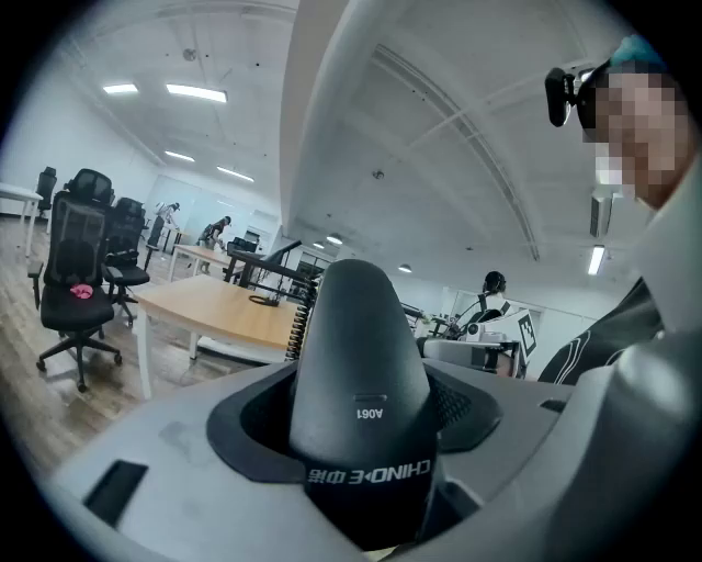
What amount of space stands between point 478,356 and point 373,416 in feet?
0.50

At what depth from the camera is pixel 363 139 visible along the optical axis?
90.40 inches

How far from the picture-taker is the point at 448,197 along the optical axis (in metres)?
2.85

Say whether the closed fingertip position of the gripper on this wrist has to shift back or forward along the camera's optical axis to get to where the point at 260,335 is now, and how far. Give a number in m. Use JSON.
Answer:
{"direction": "forward", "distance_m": 0.533}

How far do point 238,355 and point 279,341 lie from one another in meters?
1.13

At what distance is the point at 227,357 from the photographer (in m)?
1.28

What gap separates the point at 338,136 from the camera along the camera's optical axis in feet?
7.69

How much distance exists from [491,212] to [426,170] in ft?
5.41

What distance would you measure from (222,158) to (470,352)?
6.65 meters

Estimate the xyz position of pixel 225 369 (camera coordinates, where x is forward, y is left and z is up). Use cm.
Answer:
(112.9, 111.0, -77.7)

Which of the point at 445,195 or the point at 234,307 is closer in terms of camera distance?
the point at 234,307

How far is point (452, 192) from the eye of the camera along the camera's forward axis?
8.855ft

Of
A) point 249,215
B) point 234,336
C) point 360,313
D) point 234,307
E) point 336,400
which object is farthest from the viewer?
point 249,215

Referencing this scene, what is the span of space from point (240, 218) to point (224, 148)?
2.34 metres

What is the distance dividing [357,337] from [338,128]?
3322 mm

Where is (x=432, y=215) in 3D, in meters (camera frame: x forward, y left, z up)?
(3.551, -1.884, 1.531)

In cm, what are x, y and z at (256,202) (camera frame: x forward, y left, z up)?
(522.9, 353.8, 285.0)

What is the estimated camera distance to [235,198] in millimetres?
4761

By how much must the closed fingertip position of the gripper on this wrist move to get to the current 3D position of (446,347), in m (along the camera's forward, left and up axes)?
(0.042, -0.090, -0.017)

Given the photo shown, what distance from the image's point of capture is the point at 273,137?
3.02m

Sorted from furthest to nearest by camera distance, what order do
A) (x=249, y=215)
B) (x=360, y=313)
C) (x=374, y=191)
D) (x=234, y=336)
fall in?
(x=249, y=215) → (x=374, y=191) → (x=234, y=336) → (x=360, y=313)

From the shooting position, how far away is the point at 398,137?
205.3cm

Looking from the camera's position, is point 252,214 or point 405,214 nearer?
point 405,214

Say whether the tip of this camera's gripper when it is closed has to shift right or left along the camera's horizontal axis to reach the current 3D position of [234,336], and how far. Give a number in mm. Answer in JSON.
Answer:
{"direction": "left", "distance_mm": 492}

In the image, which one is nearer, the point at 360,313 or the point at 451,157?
the point at 360,313

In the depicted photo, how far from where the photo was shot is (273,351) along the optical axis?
2.123ft

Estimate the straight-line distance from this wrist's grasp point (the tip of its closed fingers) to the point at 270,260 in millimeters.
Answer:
1137
